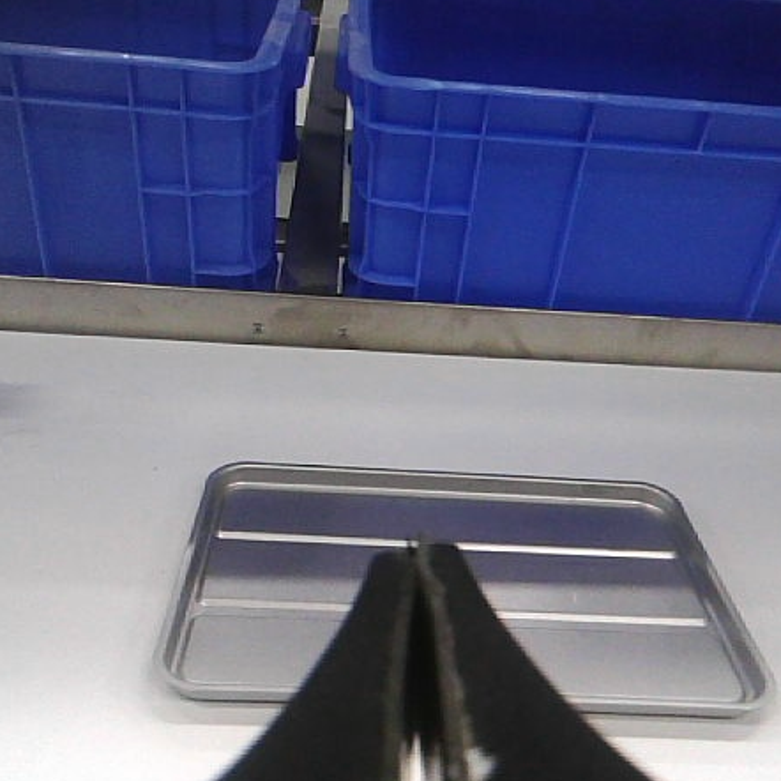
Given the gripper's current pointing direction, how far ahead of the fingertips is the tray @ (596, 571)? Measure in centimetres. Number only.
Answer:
25
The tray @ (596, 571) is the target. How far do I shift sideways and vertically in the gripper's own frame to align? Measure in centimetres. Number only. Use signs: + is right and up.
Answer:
9, -16
